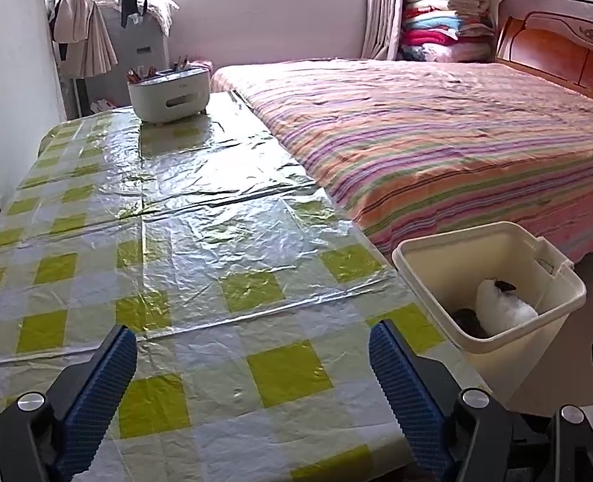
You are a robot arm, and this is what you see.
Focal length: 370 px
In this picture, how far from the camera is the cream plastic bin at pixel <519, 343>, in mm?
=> 318 mm or so.
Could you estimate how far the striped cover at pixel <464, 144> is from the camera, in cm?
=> 67.5 cm, roughly.
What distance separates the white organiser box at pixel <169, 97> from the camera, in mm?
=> Estimated at 795 mm.
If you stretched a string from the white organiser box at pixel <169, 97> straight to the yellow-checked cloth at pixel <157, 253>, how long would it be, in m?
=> 0.543 m or so.
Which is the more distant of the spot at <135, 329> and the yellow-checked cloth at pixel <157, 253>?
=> Probably the yellow-checked cloth at pixel <157, 253>.
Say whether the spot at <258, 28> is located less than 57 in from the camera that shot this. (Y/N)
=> N
